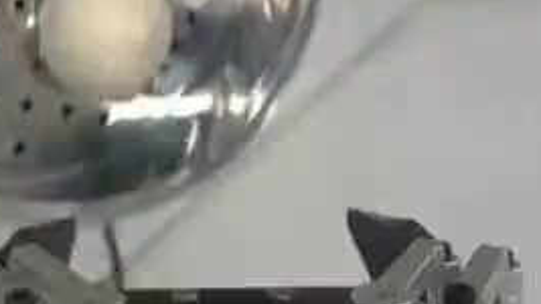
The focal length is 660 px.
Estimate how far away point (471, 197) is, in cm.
47.0
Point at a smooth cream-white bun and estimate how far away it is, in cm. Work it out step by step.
Location: (106, 11)
Opposite edges: (39, 29), (171, 29)
Apparent span = 171 - 39 = 132 px
Real span ≈ 6.9 cm
Distance = focal length · real span / apparent span = 660 · 6.9 / 132 = 34.5 cm
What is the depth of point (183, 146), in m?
0.33
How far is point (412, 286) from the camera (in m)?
0.14
